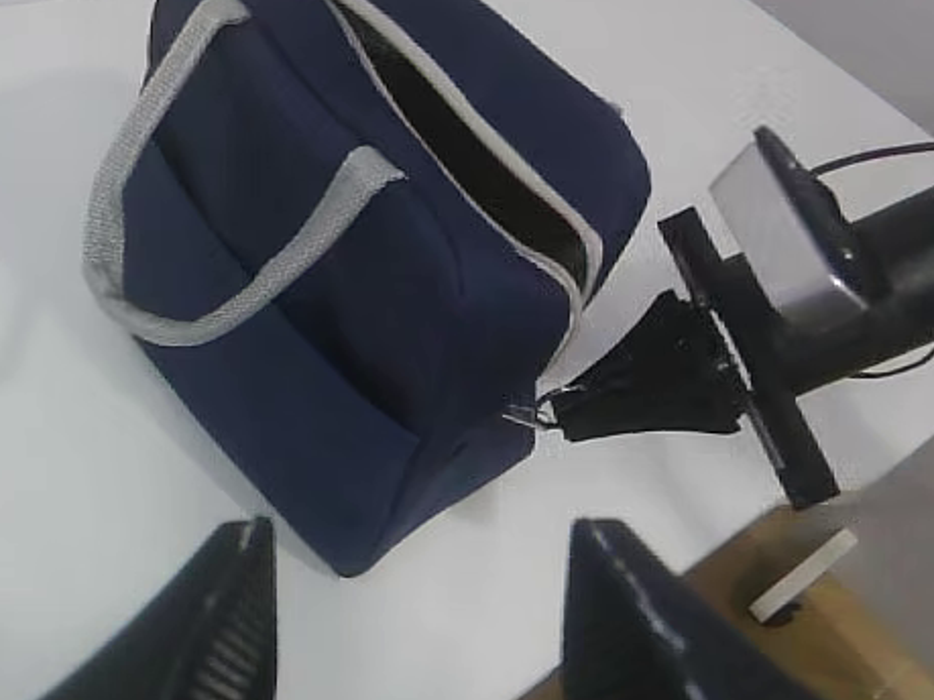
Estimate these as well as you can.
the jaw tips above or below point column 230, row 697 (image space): above
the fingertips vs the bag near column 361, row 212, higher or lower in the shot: lower
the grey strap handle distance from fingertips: 25.7 centimetres
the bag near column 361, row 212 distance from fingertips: 26.7 centimetres
